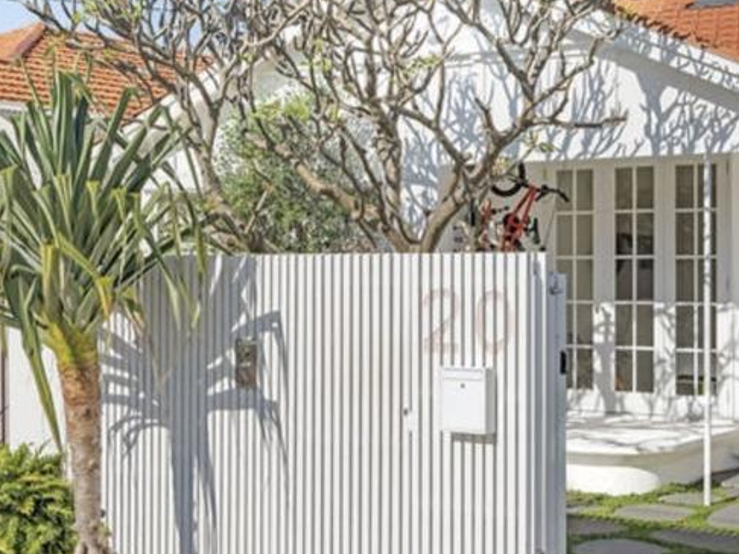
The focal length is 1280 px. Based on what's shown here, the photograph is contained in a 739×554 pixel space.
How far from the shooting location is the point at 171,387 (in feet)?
23.7

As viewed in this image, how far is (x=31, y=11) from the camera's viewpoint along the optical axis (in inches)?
364

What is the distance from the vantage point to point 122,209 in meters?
6.76

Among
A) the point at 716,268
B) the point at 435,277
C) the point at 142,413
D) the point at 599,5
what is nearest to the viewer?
the point at 435,277

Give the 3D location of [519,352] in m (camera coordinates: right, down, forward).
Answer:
(0.70, 0.35, 5.96)

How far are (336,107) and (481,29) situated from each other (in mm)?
1211

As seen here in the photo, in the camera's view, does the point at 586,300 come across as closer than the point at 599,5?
No

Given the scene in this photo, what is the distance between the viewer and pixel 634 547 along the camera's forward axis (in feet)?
26.9

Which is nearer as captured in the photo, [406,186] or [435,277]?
[435,277]

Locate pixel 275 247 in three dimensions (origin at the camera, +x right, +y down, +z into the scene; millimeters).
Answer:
(-777, -251, 10855)

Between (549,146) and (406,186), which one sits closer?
(549,146)

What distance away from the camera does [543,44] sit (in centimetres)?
1033

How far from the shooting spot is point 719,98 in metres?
10.0

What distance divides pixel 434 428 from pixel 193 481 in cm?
161

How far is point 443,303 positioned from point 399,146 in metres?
3.67

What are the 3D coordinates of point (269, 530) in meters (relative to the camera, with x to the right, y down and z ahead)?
(-0.52, 1.33, 6.85)

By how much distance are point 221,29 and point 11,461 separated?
357 centimetres

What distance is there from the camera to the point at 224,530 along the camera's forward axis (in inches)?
278

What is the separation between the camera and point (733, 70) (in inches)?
382

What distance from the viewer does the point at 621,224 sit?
12031mm

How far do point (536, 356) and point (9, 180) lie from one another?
2.78 metres

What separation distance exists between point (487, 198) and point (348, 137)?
85.0 inches

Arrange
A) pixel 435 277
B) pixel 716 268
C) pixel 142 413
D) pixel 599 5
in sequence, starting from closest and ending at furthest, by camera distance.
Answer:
pixel 435 277, pixel 142 413, pixel 599 5, pixel 716 268
